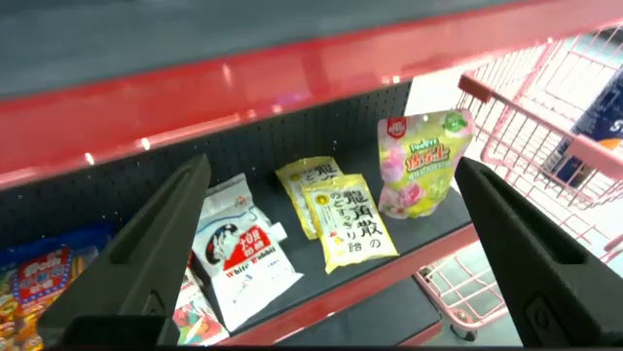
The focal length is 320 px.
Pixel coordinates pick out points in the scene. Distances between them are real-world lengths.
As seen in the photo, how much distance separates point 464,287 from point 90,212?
1046 mm

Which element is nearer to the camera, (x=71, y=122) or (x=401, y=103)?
(x=71, y=122)

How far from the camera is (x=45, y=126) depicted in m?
0.17

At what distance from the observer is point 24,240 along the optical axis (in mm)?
540

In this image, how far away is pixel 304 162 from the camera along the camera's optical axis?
700 millimetres

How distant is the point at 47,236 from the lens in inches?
21.69

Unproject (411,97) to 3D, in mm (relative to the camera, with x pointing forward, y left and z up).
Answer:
(744, -228, 197)

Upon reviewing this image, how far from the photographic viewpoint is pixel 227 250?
51.9 centimetres

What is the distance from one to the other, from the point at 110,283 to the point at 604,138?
0.65 metres

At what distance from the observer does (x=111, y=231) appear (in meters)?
0.57

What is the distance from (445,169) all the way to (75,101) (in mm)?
545

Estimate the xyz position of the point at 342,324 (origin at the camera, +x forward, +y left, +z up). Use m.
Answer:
(0.866, -0.078, -0.381)

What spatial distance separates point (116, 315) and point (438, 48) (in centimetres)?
26.4

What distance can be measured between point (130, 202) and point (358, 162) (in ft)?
1.53

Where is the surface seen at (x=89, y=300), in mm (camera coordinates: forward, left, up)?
(69, 49, -26)

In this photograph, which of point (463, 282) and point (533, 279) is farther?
point (463, 282)

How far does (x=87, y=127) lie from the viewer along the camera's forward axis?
17.4 centimetres

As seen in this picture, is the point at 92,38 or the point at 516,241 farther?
the point at 92,38

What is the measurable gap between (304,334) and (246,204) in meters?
0.45

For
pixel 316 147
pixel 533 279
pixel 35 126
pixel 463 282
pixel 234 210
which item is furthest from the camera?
pixel 463 282

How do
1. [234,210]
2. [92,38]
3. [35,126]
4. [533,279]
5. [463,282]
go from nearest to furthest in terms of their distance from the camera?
[533,279] < [35,126] < [92,38] < [234,210] < [463,282]

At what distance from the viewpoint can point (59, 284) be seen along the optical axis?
0.48 meters

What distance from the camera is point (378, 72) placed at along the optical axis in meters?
0.23
